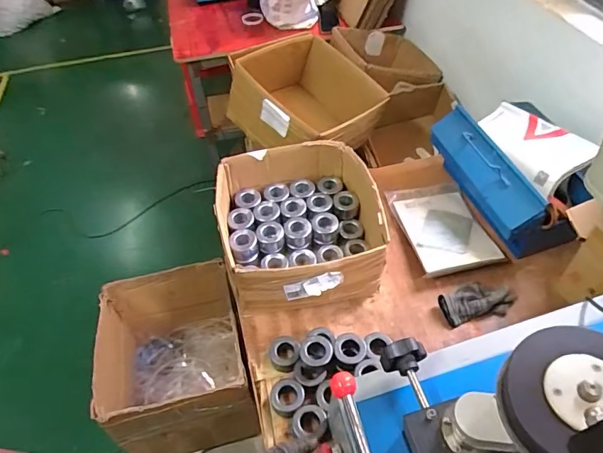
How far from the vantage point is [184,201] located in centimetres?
192.3

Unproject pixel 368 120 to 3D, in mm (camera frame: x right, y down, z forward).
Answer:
(183, -289, 1214)

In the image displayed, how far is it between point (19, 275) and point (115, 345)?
1150 millimetres

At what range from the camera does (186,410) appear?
0.89m

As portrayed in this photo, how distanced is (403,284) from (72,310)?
1488mm

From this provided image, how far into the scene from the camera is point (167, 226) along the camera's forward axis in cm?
189.6

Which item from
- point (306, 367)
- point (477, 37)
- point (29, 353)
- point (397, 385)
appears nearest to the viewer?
point (397, 385)

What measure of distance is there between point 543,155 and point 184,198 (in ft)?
4.73

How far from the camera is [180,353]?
3.701 feet

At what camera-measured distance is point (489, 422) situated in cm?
48.8

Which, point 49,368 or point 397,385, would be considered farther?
point 49,368

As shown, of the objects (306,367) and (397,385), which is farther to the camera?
(306,367)

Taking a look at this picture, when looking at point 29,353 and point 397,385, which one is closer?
point 397,385

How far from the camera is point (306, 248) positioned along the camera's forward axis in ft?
3.29

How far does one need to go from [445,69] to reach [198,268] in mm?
1303

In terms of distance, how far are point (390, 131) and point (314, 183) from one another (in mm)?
578

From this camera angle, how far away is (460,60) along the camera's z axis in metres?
1.69

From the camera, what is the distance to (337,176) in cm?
108.8

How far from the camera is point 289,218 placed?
102.8 centimetres

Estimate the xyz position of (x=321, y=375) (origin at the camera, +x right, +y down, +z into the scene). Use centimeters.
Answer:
(3.6, 27.7, 82.7)

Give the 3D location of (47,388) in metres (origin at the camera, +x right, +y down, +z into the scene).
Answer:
(-0.989, 0.630, 1.737)

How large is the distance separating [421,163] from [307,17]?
869mm

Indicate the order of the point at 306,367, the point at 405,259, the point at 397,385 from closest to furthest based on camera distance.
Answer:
the point at 397,385, the point at 306,367, the point at 405,259
